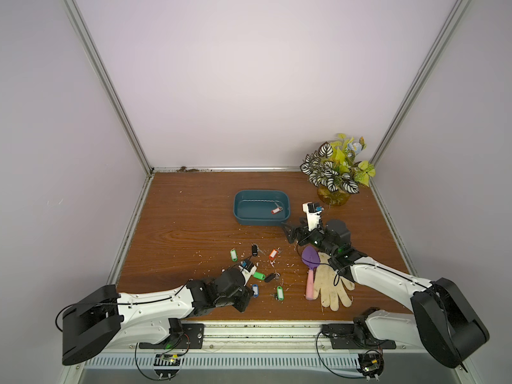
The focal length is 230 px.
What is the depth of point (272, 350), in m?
0.734
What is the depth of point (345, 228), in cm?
65.8
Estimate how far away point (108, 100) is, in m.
0.933
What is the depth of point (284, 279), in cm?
87.3
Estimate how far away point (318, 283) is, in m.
0.855
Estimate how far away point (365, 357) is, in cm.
70.8
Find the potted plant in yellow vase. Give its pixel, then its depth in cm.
(334, 168), 90.6 cm
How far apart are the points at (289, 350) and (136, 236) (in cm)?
74.1
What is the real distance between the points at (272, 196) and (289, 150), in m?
0.273
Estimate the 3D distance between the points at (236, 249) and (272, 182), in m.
0.419
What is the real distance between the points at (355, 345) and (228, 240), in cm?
56.5
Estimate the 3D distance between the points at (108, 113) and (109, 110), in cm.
1.5
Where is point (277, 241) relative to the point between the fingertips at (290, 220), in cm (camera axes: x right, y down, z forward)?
-3.2, 10.4, 12.6
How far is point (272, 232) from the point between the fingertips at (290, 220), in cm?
17.3
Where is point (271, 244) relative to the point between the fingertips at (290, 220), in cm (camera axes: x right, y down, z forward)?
-5.6, 11.6, 11.6
